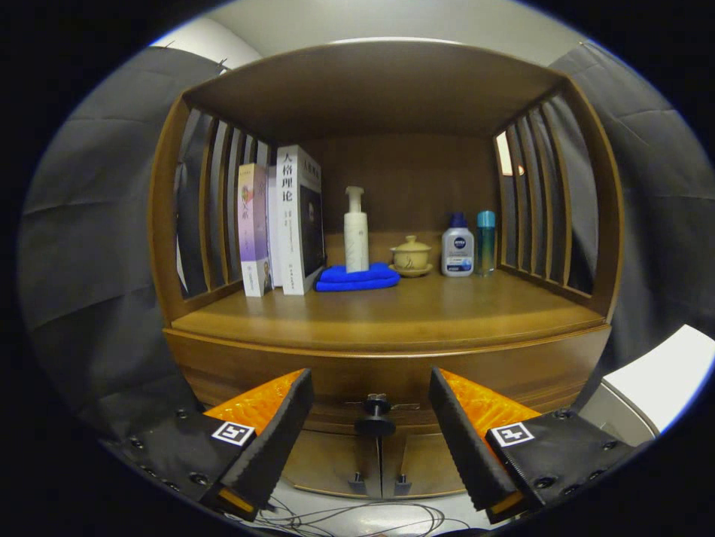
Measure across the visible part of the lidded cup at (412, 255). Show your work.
Actual size ≈ 6.8 cm
Edges: (392, 257), (429, 255)
Size in pixels = √((429 - 392)² + (257 - 255)²) = 37 px
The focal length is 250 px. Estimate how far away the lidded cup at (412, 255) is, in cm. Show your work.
Depth = focal length × actual size / size in pixels = 250 × 6.8 / 37 = 45.9 cm
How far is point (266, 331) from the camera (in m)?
0.228
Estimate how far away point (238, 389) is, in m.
0.215
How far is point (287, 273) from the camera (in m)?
0.359
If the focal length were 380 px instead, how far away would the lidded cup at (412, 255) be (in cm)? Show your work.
Depth = focal length × actual size / size in pixels = 380 × 6.8 / 37 = 69.8 cm
